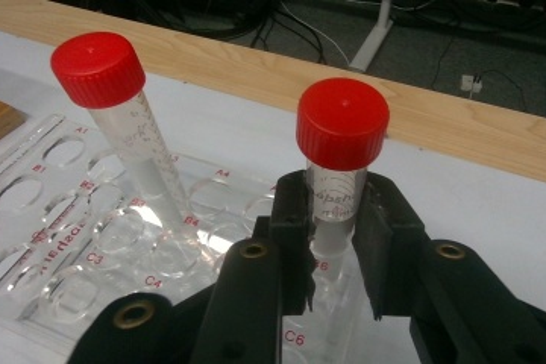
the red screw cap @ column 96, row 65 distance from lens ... 3 inches
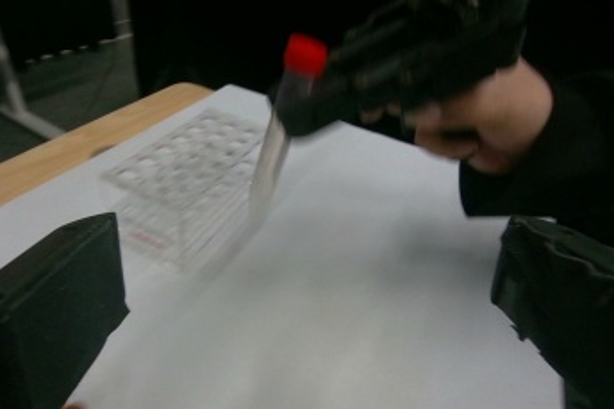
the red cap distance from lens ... 8 inches
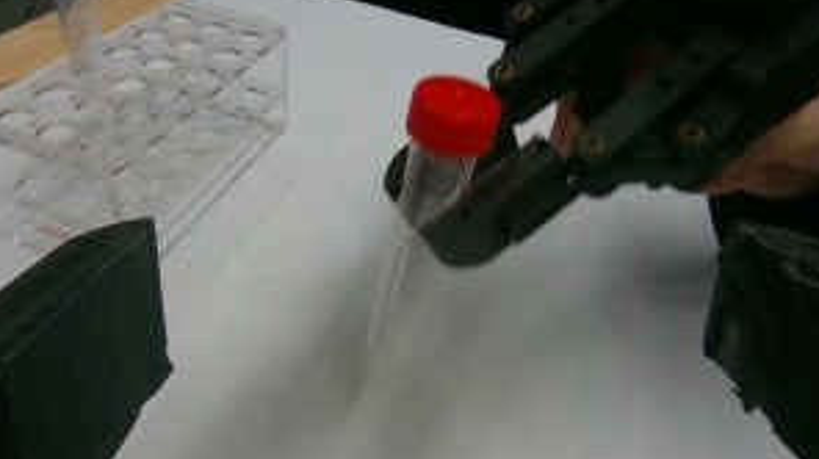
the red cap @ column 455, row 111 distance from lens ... 5 inches
